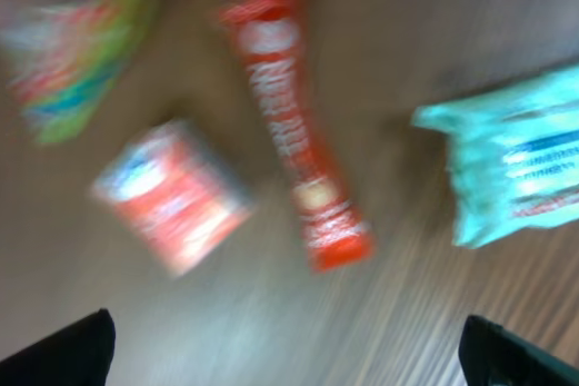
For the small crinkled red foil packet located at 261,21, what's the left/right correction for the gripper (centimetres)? left 1.3
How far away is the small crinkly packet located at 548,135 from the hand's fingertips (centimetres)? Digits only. 17.9
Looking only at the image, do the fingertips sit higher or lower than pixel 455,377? higher
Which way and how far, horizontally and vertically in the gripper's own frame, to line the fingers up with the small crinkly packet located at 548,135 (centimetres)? right 13.7; up 2.4
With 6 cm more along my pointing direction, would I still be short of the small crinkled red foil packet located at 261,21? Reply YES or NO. YES
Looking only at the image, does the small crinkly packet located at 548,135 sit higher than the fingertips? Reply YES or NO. YES
